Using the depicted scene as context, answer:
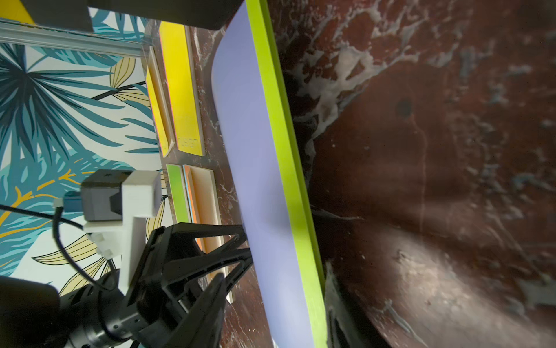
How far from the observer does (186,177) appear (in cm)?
40.2

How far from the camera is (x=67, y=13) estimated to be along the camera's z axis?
0.405ft

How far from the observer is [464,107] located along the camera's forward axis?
75 mm

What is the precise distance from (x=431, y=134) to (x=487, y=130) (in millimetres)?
16

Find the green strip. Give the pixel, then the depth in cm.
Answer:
(286, 151), 9.6 cm

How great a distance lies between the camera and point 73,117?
0.555 meters

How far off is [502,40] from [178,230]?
0.252 meters

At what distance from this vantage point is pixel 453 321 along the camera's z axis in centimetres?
8.9

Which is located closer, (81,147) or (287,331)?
(287,331)

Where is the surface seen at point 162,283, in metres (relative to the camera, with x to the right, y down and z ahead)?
(-0.088, 0.082, 0.153)

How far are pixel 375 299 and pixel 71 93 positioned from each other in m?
0.818

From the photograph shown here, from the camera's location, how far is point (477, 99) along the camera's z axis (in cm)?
7.2

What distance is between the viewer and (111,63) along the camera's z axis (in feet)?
1.970

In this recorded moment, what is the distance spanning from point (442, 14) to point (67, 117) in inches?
31.69

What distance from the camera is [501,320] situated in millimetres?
77

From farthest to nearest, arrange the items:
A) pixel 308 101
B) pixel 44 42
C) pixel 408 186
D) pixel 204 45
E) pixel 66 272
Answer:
1. pixel 66 272
2. pixel 44 42
3. pixel 204 45
4. pixel 308 101
5. pixel 408 186

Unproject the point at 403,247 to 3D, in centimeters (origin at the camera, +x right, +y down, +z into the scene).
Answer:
(6.7, 3.7, 10.1)
